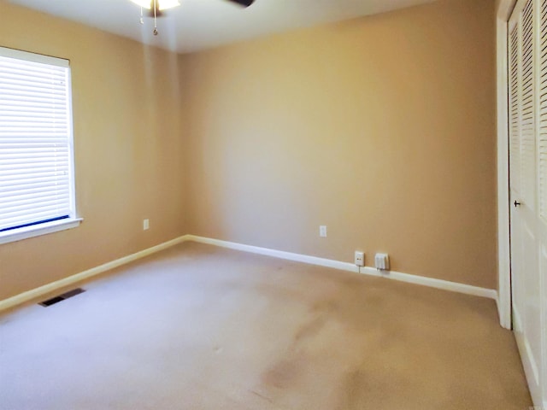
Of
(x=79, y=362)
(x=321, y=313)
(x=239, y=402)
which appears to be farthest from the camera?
(x=321, y=313)

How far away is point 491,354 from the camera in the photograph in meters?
2.12

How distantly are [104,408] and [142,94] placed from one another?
10.7 ft

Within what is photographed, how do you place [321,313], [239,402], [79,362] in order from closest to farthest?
[239,402]
[79,362]
[321,313]

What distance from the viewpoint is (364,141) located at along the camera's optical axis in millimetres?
3346

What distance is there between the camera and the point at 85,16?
315 centimetres

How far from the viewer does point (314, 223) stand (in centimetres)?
375

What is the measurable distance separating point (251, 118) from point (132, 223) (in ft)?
5.85

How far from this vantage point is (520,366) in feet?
6.52

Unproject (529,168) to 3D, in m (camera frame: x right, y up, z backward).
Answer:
(1.24, 0.18, -1.73)

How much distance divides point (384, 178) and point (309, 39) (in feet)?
5.14

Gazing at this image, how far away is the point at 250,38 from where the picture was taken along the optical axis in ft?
12.6

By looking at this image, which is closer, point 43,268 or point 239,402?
point 239,402

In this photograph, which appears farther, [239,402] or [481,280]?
[481,280]

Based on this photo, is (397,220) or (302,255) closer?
(397,220)

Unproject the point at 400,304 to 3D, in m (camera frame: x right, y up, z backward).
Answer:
(1.00, -0.79, -2.82)

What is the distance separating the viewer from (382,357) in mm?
2127

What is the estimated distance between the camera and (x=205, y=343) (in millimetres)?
2299

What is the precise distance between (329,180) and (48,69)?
2.73 metres

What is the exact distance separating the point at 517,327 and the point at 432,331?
487 mm

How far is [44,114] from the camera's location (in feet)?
10.2

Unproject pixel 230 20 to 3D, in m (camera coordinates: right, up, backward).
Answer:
(-0.40, 1.72, -3.32)

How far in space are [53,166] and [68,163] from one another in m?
0.14
